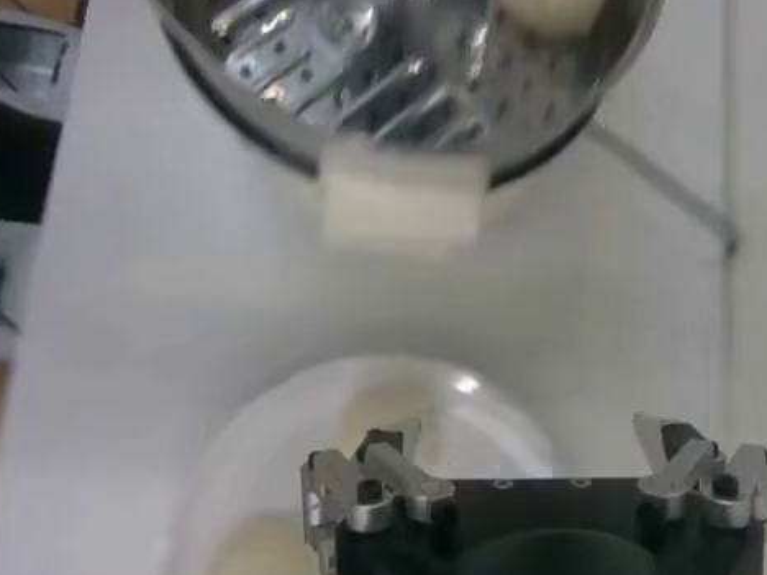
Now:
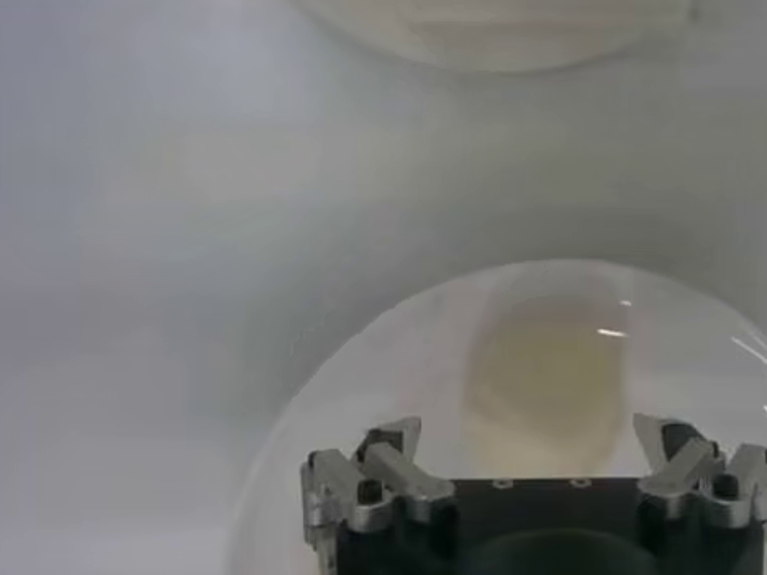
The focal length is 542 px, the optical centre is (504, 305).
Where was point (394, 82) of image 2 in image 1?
[325, 234]
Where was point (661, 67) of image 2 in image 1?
[486, 244]
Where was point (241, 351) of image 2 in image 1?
[202, 387]
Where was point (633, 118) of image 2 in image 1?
[467, 271]
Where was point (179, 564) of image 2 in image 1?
[132, 526]
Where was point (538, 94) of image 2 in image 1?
[411, 251]
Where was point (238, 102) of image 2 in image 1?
[226, 234]
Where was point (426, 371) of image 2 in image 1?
[320, 410]
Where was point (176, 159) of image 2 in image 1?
[180, 264]
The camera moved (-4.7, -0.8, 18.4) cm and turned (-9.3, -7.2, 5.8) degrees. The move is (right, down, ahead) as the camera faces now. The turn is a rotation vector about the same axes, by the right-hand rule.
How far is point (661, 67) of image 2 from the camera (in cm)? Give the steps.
Match in image 1: (486, 244)
Lens distortion: small
Without the rotation = (486, 244) rotated by (9.3, 7.2, -5.8) degrees = (544, 151)
Shift in x = 544 - 661 = -117 px
Pixels from centre = 544 - 504 = 40 px
Depth = (focal length * move right - pixels from centre * move ahead) / shift = (542 * (-4.7) - 40 * 18.4) / (-117) = (-2547.4 - 736) / (-117) = -3283.4 / (-117) = 28.1 cm
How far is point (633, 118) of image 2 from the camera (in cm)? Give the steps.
Match in image 1: (467, 271)
Lens distortion: small
Without the rotation = (467, 271) rotated by (9.3, 7.2, -5.8) degrees = (527, 182)
Shift in x = 527 - 633 = -106 px
Pixels from centre = 527 - 504 = 23 px
Depth = (focal length * move right - pixels from centre * move ahead) / shift = (542 * (-4.7) - 23 * 18.4) / (-106) = (-2547.4 - 423.2) / (-106) = -2970.6 / (-106) = 28.0 cm
